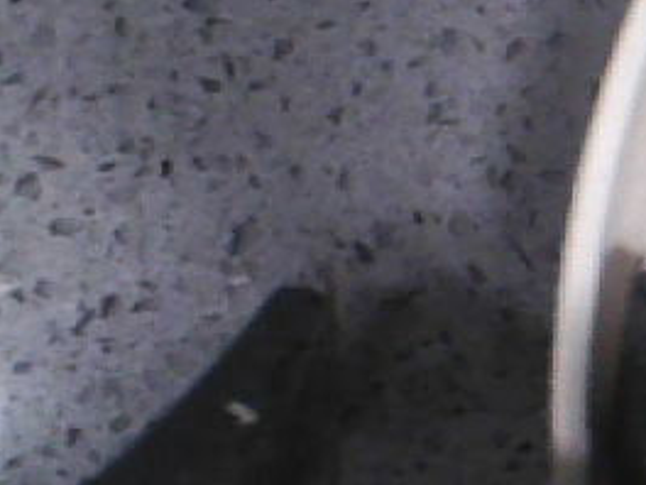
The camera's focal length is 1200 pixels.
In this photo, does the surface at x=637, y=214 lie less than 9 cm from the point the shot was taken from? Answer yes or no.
no
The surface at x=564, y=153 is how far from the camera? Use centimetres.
It's 13.5 cm away.
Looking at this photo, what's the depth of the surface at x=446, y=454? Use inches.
That's 5.3 in.
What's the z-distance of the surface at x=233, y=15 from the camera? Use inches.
Roughly 5.1 in.
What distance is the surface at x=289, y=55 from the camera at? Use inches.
Close to 5.2 in.
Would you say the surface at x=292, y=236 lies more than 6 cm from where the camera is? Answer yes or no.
yes
